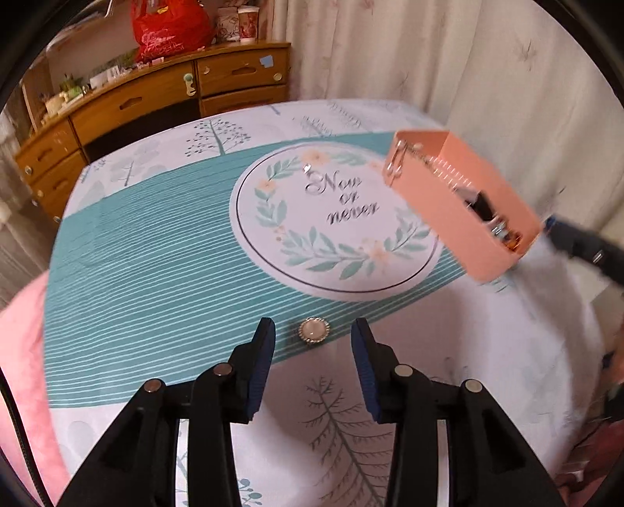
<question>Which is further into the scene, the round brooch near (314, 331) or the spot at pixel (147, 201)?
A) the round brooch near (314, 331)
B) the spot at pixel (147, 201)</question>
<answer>B) the spot at pixel (147, 201)</answer>
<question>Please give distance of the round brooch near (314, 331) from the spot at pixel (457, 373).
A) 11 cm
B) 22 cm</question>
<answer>A) 11 cm</answer>
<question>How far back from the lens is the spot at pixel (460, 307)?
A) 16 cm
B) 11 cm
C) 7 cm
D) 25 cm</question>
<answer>A) 16 cm</answer>
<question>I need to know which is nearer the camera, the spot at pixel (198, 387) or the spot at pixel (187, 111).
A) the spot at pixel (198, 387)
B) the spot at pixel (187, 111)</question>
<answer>A) the spot at pixel (198, 387)</answer>
